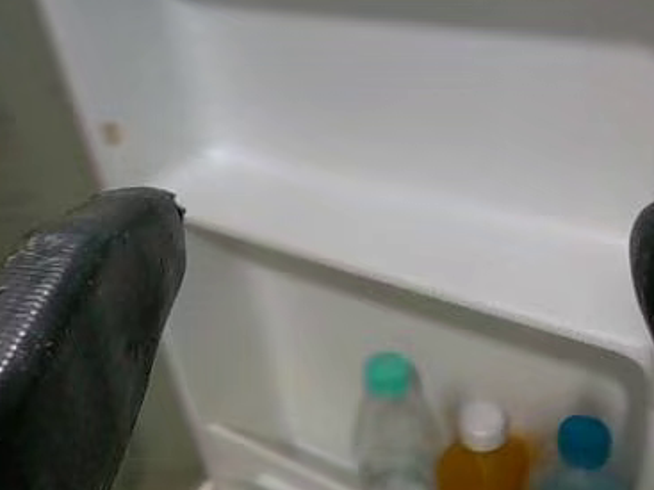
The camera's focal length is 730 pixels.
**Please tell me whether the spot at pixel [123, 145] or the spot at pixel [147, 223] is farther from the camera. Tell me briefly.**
The spot at pixel [123, 145] is further away.

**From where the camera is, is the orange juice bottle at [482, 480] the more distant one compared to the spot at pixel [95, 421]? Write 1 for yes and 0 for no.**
1

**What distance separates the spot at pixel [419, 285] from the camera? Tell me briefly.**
It's 40.6 cm away.

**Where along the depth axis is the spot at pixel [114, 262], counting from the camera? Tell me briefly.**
It's about 7.8 cm away.

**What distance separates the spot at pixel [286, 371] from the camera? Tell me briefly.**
About 67.1 cm.

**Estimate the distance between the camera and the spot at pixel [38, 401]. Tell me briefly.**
I'd say 6.5 cm.

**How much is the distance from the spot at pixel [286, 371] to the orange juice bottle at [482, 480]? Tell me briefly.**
23.1 cm

